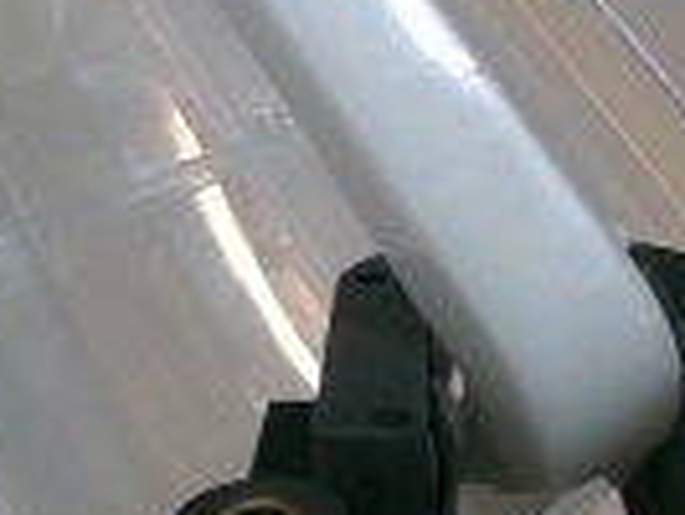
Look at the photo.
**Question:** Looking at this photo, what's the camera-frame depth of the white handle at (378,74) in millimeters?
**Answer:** Estimated at 97 mm.

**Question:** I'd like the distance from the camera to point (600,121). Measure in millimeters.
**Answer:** Point (600,121) sits about 377 mm away.

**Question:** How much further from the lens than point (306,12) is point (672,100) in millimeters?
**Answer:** Point (672,100) sits 285 mm further back.

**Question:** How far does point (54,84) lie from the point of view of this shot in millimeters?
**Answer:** About 354 mm.

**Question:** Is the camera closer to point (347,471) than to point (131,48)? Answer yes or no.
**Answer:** yes

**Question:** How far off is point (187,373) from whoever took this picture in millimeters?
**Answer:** Looks like 318 mm.

